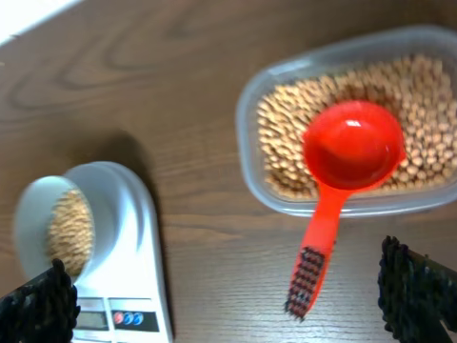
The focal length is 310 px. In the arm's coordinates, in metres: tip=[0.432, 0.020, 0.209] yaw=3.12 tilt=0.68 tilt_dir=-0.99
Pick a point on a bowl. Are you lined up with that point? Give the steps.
Bowl: at (432, 41)
Spot straight below the gripper: (311, 231)
Offset right in the image ≈ 0.090 m
Offset up in the image ≈ 0.131 m
Image right, in the arm's axes = (cos(yaw), sin(yaw)) = (cos(3.12), sin(3.12)) = (-1.000, 0.022)
Image up, in the arm's axes = (-sin(yaw), cos(yaw)) = (-0.022, -1.000)
Move = offset right × image right + offset up × image up = 0.090 × (-1.000, 0.022) + 0.131 × (-0.022, -1.000) = (-0.093, -0.129) m
Target = tip + move = (0.432, 0.020) + (-0.093, -0.129) = (0.339, -0.109) m
Distance to move = √((-0.093)² + (-0.129)²) = 0.159 m
Lined up (within 0.02 m)? 0.159 ≥ 0.02, so no
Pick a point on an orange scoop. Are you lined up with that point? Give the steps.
Orange scoop: at (354, 153)
Spot straight below the gripper: (311, 231)
Offset right in the image ≈ 0.040 m
Offset up in the image ≈ 0.062 m
Image right, in the arm's axes = (cos(yaw), sin(yaw)) = (cos(3.12), sin(3.12)) = (-1.000, 0.022)
Image up, in the arm's axes = (-sin(yaw), cos(yaw)) = (-0.022, -1.000)
Move = offset right × image right + offset up × image up = 0.040 × (-1.000, 0.022) + 0.062 × (-0.022, -1.000) = (-0.041, -0.061) m
Target = tip + move = (0.432, 0.020) + (-0.041, -0.061) = (0.391, -0.041) m
Distance to move = √((-0.041)² + (-0.061)²) = 0.073 m
Lined up (within 0.02 m)? 0.073 ≥ 0.02, so no
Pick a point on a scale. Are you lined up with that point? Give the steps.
Scale: at (124, 315)
Spot straight below the gripper: (311, 231)
Offset right in the image ≈ -0.209 m
Offset up in the image ≈ -0.104 m
Image right, in the arm's axes = (cos(yaw), sin(yaw)) = (cos(3.12), sin(3.12)) = (-1.000, 0.022)
Image up, in the arm's axes = (-sin(yaw), cos(yaw)) = (-0.022, -1.000)
Move = offset right × image right + offset up × image up = -0.209 × (-1.000, 0.022) + (-0.104) × (-0.022, -1.000) = (0.211, 0.099) m
Target = tip + move = (0.432, 0.020) + (0.211, 0.099) = (0.643, 0.119) m
Distance to move = √(0.211² + 0.099²) = 0.233 m
Lined up (within 0.02 m)? 0.233 ≥ 0.02, so no
